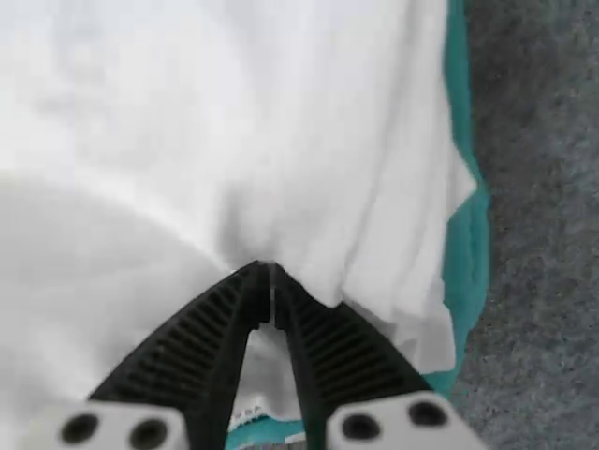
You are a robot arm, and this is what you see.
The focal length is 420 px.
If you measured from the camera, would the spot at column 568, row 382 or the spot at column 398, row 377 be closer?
The spot at column 398, row 377
